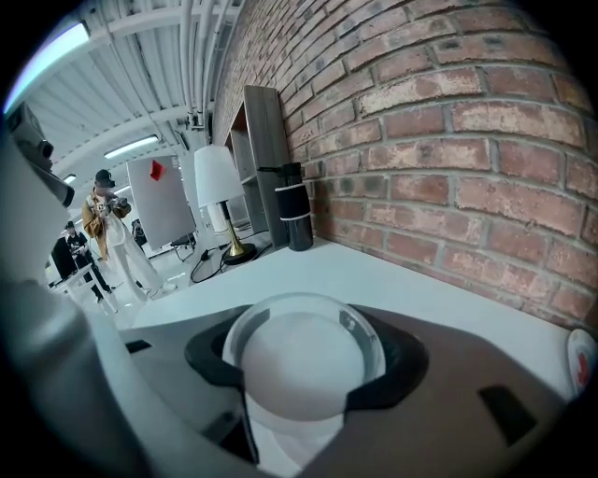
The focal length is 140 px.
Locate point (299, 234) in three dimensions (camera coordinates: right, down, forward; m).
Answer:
(-0.005, -0.010, 0.403)

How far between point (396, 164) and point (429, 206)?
0.317 ft

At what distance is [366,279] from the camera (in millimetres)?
264

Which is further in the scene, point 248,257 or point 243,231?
point 243,231

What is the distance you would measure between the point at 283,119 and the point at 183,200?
1382 mm

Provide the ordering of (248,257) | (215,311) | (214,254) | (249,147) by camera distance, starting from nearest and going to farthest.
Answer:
(215,311) < (248,257) < (214,254) < (249,147)

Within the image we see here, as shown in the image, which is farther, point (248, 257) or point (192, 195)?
point (192, 195)

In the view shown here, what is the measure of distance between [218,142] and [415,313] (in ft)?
9.358

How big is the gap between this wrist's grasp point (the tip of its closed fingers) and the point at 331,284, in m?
0.183

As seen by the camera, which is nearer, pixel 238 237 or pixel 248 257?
pixel 248 257

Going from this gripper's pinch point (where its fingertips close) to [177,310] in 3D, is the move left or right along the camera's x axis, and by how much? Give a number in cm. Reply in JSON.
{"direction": "left", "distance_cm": 27.5}

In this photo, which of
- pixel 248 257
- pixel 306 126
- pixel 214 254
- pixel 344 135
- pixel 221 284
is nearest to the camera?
pixel 344 135

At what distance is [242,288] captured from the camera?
298mm

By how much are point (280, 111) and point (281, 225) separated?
1.424 ft

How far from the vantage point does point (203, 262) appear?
49.7cm

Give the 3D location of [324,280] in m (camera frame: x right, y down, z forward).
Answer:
(0.049, 0.089, 0.286)

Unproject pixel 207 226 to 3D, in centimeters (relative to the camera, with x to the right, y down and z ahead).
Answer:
(-73.2, -9.2, 98.7)

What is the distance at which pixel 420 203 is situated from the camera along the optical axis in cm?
20.4

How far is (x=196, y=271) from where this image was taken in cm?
43.9

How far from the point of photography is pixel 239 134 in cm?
55.7

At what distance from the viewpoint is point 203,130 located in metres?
2.174

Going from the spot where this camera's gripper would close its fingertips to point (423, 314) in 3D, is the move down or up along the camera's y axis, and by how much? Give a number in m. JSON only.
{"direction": "down", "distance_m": 0.064}

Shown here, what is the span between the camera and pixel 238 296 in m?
0.276

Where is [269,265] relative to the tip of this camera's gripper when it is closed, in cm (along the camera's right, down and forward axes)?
(-8.0, 2.3, 27.2)

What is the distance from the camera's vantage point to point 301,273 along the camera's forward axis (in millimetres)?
324

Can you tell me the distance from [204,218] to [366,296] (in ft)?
3.846

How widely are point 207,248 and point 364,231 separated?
0.697 meters
